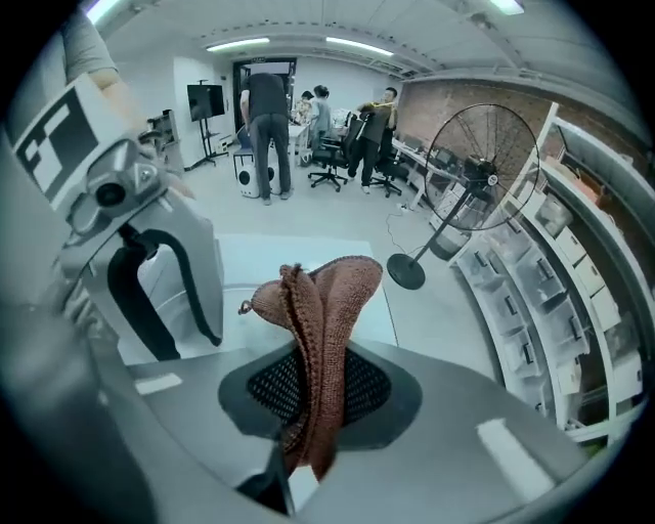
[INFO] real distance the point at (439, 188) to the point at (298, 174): 2.4 metres
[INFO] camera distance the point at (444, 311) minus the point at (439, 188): -0.9 metres
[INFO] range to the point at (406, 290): 1.3 metres
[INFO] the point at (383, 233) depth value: 1.7 metres
